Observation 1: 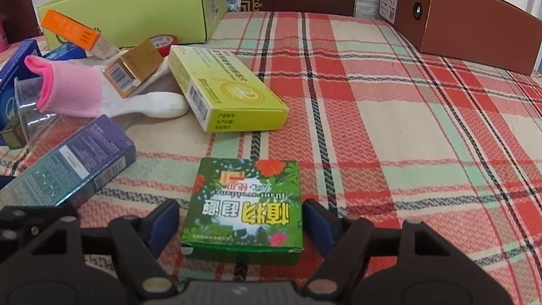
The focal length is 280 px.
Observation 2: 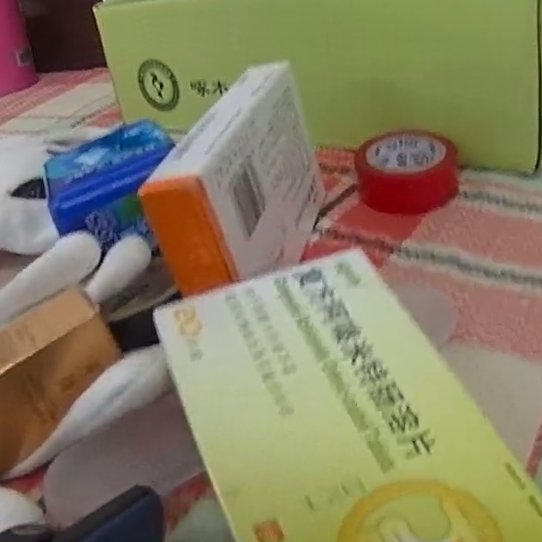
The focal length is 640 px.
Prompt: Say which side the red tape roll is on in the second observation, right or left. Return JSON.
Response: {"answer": "right"}

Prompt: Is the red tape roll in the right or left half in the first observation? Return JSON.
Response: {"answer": "left"}

